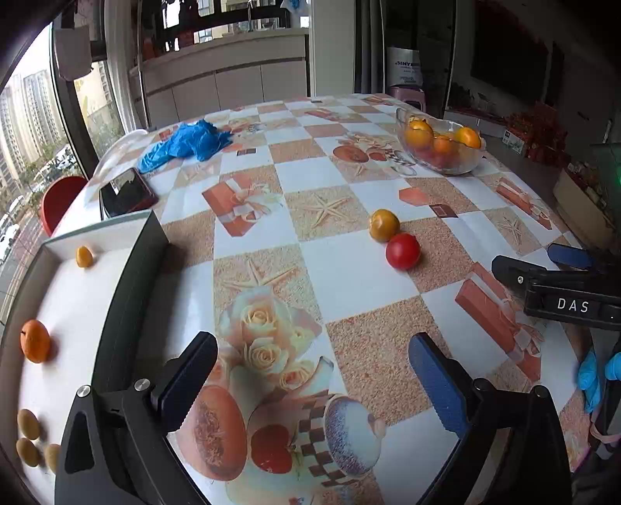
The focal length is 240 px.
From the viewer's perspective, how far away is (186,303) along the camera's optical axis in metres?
0.142

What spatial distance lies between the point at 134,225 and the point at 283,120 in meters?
0.329

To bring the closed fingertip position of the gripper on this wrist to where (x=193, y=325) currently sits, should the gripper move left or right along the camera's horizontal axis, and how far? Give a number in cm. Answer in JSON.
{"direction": "left", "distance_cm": 7.4}

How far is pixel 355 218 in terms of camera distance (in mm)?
190

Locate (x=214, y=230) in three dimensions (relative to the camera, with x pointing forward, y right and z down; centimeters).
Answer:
(18.5, -8.2, -2.9)

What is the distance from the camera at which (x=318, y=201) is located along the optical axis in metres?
0.206

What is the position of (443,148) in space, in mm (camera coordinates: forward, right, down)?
(211, 141, -127)

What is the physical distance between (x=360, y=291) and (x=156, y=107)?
1.688 m

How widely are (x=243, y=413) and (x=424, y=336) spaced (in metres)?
0.095

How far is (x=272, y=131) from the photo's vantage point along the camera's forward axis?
1.100ft

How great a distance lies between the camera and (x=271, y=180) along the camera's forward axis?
9.11 inches

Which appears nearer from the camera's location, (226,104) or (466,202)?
(466,202)

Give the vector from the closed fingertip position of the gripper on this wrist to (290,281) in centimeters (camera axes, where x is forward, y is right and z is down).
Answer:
(2.2, -1.4, -2.5)

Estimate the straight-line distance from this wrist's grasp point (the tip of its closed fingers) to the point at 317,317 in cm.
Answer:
0.8

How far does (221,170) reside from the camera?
0.830ft

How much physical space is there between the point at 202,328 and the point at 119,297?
0.187 feet

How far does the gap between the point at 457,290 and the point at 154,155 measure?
1.422 ft

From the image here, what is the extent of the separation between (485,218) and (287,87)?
154.3 centimetres

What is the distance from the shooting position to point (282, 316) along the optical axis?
0.137 metres

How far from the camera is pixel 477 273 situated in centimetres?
15.2

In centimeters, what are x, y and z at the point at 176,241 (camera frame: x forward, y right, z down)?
(18.0, -11.6, -2.0)

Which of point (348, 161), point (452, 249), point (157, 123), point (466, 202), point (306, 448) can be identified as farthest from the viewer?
point (157, 123)

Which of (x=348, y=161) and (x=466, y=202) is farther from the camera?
(x=348, y=161)

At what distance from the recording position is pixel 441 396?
0.221 feet

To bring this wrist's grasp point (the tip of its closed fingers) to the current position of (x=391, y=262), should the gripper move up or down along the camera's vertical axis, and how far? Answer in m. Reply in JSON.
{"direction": "up", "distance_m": 0.037}

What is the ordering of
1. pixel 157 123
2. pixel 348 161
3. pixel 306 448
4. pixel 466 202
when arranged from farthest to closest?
1. pixel 157 123
2. pixel 348 161
3. pixel 466 202
4. pixel 306 448

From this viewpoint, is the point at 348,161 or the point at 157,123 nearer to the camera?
the point at 348,161
